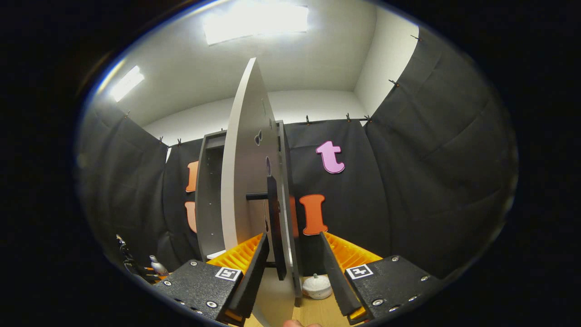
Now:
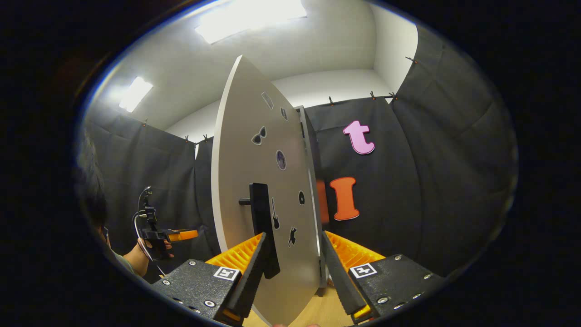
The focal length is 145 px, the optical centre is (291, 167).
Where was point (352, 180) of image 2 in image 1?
[321, 197]
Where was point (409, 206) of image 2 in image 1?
[378, 223]
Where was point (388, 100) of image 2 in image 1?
[363, 122]
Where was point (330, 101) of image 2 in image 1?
[307, 119]
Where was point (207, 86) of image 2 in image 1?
[191, 88]
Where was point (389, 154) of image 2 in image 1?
[358, 174]
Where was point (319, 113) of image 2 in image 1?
[294, 131]
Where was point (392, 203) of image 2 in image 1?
[360, 220]
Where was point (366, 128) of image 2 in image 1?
[338, 148]
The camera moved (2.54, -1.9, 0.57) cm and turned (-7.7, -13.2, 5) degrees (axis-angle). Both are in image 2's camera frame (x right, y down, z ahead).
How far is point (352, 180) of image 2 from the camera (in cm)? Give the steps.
In image 1: (321, 197)
Lens distortion: too large to triangulate
Estimated depth ~ 80.3 cm
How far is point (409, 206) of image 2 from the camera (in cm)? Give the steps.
In image 1: (378, 223)
Lens distortion: too large to triangulate
Estimated depth ~ 62.9 cm
